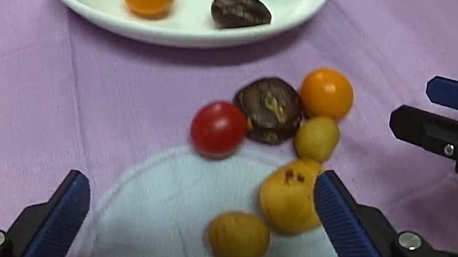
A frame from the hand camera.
### If an outpainting tool extended the scene outward past the red tomato at (219, 127), away from the yellow-green round fruit at (317, 137), which border would grow, right or left?
left

### If a scanner moves across this frame left to right, which of the yellow-green round fruit at (317, 137) or the red tomato at (219, 127) gets scanned earlier?
the red tomato

